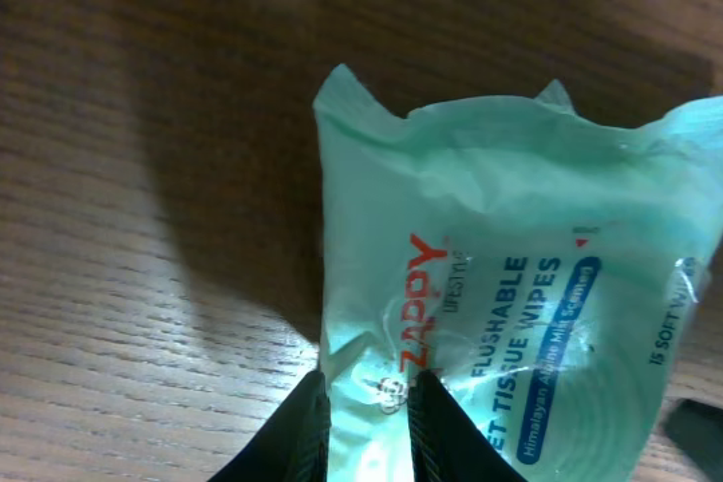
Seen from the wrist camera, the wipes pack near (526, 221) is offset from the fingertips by 3.2 cm right.
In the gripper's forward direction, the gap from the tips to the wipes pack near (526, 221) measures 0.6 cm.
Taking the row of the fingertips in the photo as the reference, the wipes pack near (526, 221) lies above it.
